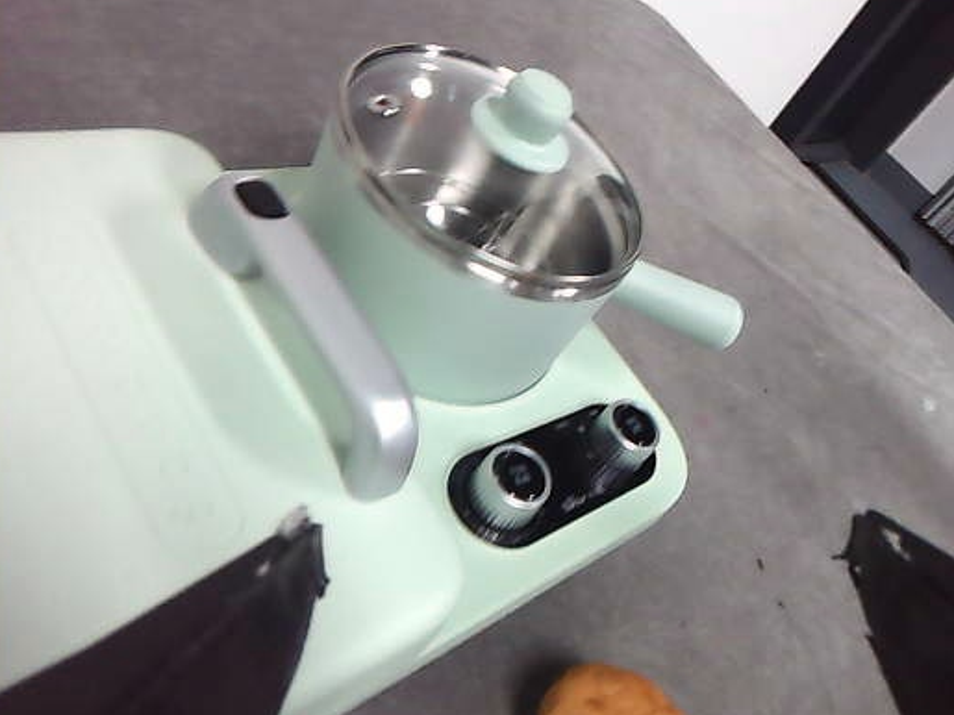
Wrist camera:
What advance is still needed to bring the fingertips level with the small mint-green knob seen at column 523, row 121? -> 27.9 cm.
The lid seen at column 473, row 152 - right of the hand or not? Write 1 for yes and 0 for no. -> 0
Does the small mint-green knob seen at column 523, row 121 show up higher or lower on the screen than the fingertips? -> Higher.
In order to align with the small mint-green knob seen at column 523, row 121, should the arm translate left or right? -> Left.
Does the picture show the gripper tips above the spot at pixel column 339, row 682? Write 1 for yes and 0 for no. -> 1.
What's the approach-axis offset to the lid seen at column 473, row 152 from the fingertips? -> 28.9 cm.
